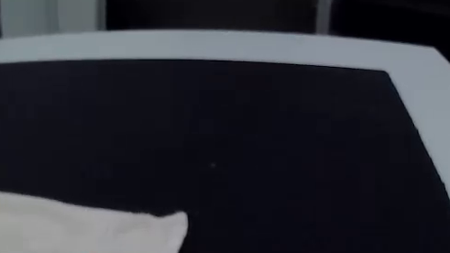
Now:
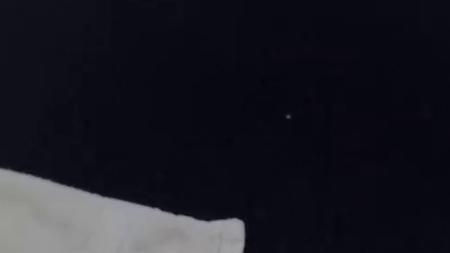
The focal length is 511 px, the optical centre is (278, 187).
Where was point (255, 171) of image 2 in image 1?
[192, 194]
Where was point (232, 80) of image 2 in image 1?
[174, 148]
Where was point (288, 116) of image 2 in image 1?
[211, 166]
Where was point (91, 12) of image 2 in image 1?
[69, 110]
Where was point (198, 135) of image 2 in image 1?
[154, 177]
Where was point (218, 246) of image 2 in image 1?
[171, 229]
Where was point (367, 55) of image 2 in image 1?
[269, 129]
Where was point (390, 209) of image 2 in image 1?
[283, 208]
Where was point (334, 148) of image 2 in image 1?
[244, 180]
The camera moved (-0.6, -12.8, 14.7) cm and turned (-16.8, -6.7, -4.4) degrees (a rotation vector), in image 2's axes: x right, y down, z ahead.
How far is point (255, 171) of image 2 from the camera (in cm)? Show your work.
In image 1: (192, 194)
Lens distortion: small
Without the rotation = (192, 194) rotated by (16.8, 6.7, 4.4) degrees = (256, 37)
Shift in y = 37 - 171 = -134 px
Pixels from centre = 37 - 187 = -150 px
Depth = (focal length × move down - pixels from centre × move ahead) / shift = (511 × (-12.8) - (-150) × 14.7) / (-134) = (-6540.8 - (-2205)) / (-134) = -4335.8 / (-134) = 32.4 cm
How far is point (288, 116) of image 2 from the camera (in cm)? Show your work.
In image 1: (211, 166)
Lens distortion: small
Without the rotation = (211, 166) rotated by (16.8, 6.7, 4.4) degrees = (277, 7)
Shift in y = 7 - 116 = -109 px
Pixels from centre = 7 - 187 = -180 px
Depth = (focal length × move down - pixels from centre × move ahead) / shift = (511 × (-12.8) - (-180) × 14.7) / (-109) = (-6540.8 - (-2646)) / (-109) = -3894.8 / (-109) = 35.7 cm
